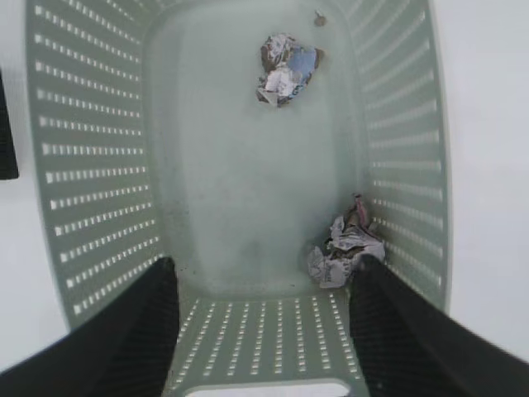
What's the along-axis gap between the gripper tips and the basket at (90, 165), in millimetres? Close to 81 millimetres.
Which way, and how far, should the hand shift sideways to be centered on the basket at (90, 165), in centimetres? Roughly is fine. Looks like 8 centimetres to the left.
